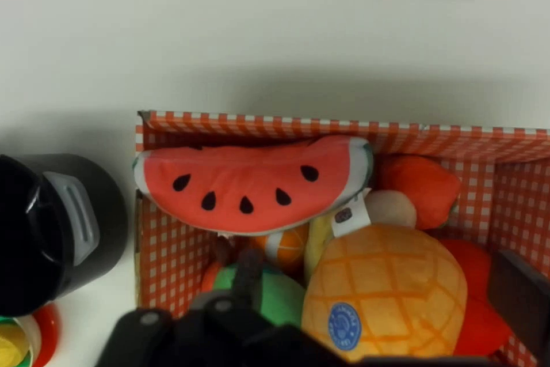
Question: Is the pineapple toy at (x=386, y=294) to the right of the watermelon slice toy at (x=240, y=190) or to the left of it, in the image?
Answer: right

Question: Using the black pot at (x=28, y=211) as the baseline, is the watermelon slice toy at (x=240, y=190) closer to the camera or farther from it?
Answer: closer

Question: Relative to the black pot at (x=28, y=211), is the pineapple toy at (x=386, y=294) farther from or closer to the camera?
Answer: closer

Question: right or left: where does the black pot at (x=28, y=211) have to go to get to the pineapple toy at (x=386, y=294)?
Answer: right

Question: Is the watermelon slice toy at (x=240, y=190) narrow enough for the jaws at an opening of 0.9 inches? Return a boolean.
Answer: false

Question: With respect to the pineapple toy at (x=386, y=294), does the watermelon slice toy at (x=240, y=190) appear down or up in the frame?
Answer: up

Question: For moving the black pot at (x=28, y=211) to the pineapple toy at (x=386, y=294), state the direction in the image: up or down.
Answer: down

